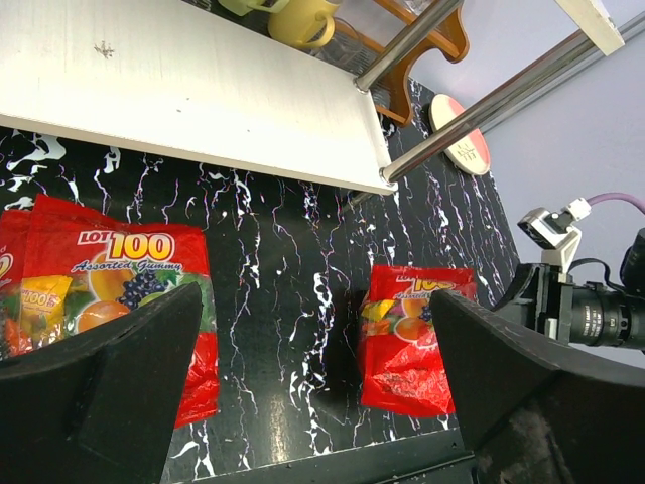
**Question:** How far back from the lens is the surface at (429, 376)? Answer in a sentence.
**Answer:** The camera sees the surface at (429, 376) at a depth of 0.404 m.

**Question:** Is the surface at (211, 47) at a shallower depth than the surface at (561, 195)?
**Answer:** yes

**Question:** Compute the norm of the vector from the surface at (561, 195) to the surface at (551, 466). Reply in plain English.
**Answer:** Straight-line distance, the surface at (561, 195) to the surface at (551, 466): 0.930 m.

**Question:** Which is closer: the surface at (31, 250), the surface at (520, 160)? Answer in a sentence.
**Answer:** From the camera's viewpoint, the closer of the surface at (31, 250) and the surface at (520, 160) is the surface at (31, 250).

